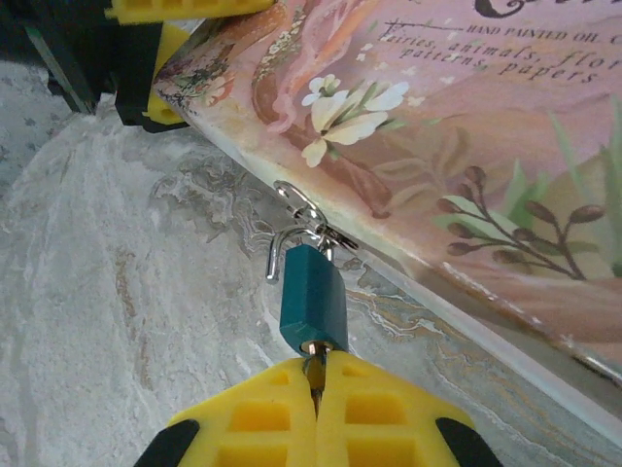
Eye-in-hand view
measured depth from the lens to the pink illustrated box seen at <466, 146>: 8.5 centimetres
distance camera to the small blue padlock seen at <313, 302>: 9.3 centimetres
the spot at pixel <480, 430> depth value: 12.7 centimetres
